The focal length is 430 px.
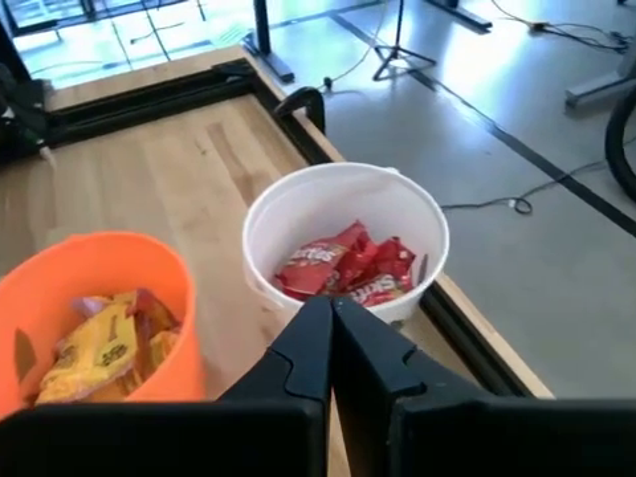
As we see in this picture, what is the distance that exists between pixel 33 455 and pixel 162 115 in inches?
26.11

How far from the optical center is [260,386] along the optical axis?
0.062 metres

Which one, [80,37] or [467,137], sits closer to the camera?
[467,137]

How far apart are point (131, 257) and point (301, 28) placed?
3.011m

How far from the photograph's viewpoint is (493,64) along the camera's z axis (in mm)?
2526

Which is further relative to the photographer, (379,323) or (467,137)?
(467,137)

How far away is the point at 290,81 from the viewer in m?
2.459

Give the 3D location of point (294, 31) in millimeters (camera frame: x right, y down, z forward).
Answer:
(-163, -1418, 2924)

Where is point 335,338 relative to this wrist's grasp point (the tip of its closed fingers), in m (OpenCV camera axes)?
(-0.001, 0.002, -0.024)

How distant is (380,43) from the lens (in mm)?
2701

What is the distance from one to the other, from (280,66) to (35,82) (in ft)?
6.771

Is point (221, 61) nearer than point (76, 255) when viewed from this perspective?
No

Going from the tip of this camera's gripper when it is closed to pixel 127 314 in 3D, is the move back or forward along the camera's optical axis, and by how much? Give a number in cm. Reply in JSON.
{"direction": "forward", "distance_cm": 19.7}

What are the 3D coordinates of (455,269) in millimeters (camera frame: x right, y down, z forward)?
(474, 109, 1527)

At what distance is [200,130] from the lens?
60.6cm

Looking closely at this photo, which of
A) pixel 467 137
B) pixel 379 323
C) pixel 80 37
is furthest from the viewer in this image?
pixel 80 37

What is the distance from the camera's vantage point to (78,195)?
51.7cm

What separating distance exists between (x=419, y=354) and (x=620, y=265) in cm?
176.5

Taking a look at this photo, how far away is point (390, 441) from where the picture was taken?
6.2 cm

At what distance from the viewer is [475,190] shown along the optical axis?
180.1cm

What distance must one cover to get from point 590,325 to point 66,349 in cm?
147.8

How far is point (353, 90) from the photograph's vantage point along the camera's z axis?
7.784ft

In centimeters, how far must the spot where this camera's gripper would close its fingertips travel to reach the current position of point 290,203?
25.4

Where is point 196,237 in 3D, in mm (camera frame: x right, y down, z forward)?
(-134, -1, 465)

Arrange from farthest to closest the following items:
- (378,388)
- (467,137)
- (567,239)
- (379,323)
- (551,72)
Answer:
1. (551,72)
2. (467,137)
3. (567,239)
4. (379,323)
5. (378,388)

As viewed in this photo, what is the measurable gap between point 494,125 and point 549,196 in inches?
20.53

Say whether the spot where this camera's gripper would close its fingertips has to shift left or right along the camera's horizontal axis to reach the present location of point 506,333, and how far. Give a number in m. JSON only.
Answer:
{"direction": "right", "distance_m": 0.574}
